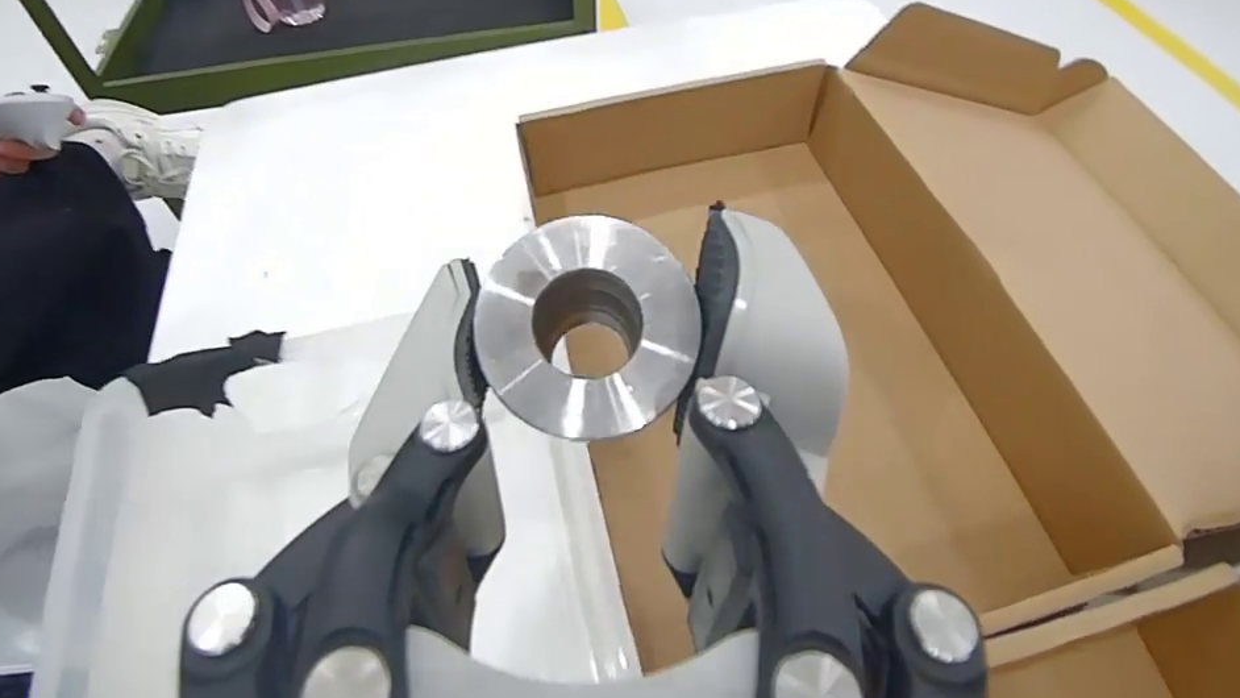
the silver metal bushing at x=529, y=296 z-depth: 0.11 m
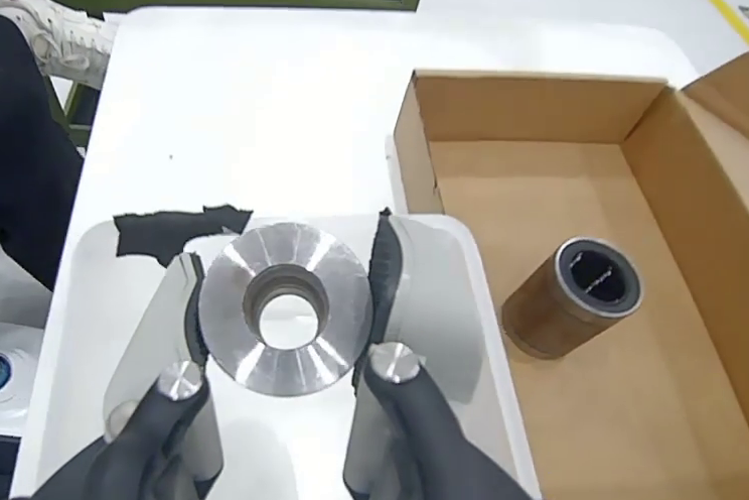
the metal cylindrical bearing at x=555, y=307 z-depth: 0.27 m
